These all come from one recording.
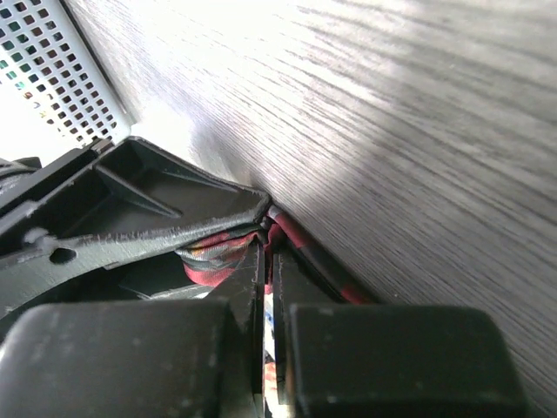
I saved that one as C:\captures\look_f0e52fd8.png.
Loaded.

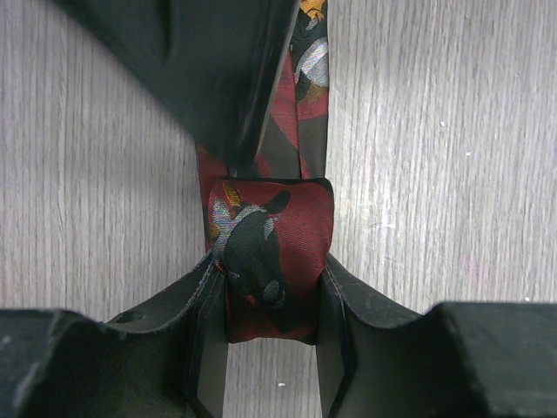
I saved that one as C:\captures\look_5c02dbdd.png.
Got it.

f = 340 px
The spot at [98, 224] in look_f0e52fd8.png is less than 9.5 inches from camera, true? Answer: Yep
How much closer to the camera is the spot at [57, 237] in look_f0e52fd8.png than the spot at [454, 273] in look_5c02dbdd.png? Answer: 0.9 inches
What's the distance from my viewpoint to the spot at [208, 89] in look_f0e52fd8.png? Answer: 5.1 inches
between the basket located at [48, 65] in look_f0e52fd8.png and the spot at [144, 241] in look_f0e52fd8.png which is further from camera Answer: The basket located at [48, 65] in look_f0e52fd8.png
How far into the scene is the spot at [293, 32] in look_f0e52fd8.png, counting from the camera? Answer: 2.7 inches
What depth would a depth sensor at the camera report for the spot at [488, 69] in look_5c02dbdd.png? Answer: 6.1 inches
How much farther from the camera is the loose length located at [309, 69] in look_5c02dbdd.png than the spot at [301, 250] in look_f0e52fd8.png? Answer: 0.8 inches
